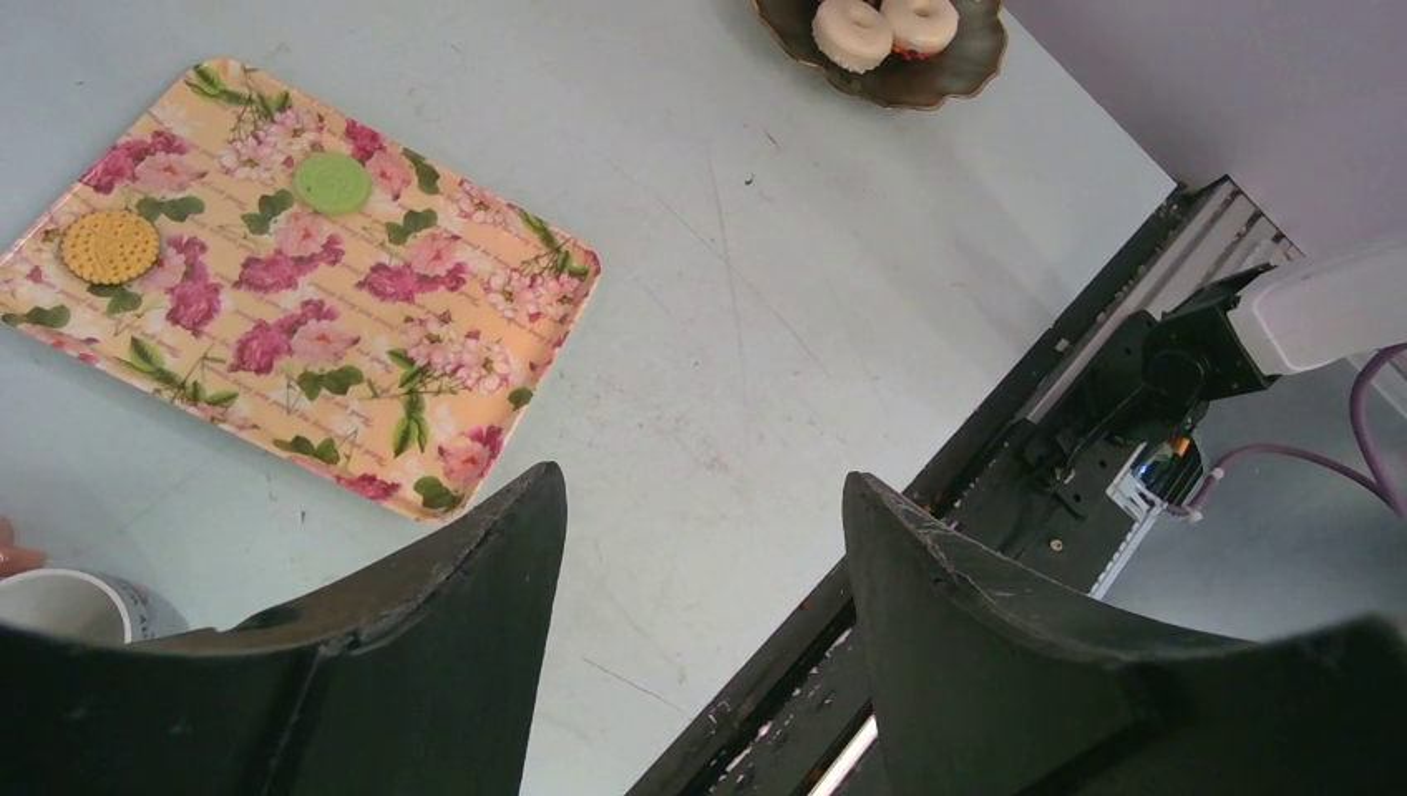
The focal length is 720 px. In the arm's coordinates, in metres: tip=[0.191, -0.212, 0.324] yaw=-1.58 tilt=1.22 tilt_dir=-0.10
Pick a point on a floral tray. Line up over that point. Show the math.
Floral tray: at (354, 335)
Where the gripper would land: (582, 587)
Error right in the image ≈ -0.151 m
Error up in the image ≈ 0.151 m
Image right, in the arm's axes = (cos(yaw), sin(yaw)) = (cos(-1.58), sin(-1.58)) = (-0.009, -1.000)
Image up, in the arm's axes = (-sin(yaw), cos(yaw)) = (1.000, -0.009)
Move = error right · image right + error up · image up = -0.151 · (-0.009, -1.000) + 0.151 · (1.000, -0.009) = (0.152, 0.150) m
New position = tip + move = (0.191, -0.212) + (0.152, 0.150) = (0.343, -0.062) m
Length of the move = √(0.152² + 0.150²) = 0.214 m
Already lined up (within 0.02 m)? 0.214 ≥ 0.02, so no
